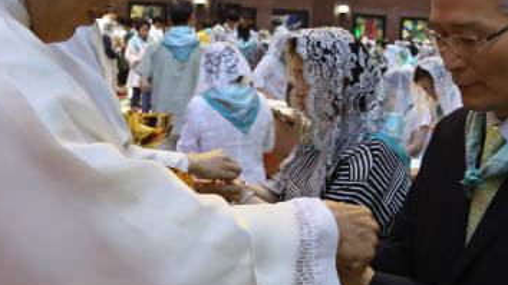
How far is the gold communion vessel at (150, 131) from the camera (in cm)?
373.8
